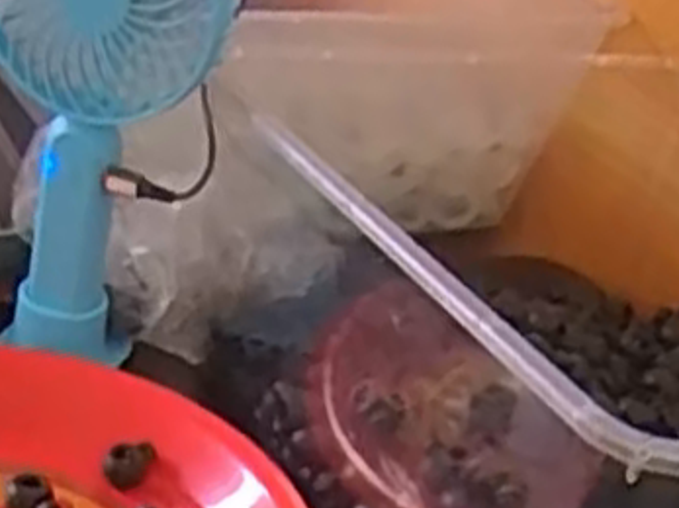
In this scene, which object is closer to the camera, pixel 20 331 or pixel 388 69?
pixel 20 331

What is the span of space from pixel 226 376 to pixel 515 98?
255mm

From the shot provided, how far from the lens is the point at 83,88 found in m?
0.540

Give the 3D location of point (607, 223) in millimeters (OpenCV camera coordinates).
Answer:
(150, -17, 763)

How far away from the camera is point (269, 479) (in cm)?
48.1

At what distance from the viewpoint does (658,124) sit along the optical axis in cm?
71.1

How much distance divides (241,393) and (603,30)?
325 millimetres

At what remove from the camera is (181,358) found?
0.597 meters

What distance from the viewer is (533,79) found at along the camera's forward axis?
0.735 m

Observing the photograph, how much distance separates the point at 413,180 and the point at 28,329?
25.7cm

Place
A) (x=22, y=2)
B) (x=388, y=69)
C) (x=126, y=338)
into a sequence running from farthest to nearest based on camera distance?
1. (x=388, y=69)
2. (x=126, y=338)
3. (x=22, y=2)

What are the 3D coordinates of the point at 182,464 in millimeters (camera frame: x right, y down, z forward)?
(-61, 82, 515)

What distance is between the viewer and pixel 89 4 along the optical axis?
514mm

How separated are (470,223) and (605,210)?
0.258 feet

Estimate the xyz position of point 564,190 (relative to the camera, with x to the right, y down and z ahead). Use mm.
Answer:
(128, -36, 775)

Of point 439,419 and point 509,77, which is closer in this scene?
point 439,419

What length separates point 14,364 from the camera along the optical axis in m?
0.537

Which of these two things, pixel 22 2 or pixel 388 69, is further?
pixel 388 69

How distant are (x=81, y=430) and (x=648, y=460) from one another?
0.814 feet

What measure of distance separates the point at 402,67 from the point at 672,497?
29.7 centimetres

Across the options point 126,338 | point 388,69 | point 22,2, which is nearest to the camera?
point 22,2

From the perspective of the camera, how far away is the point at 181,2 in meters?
0.493

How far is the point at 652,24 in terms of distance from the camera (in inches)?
29.31
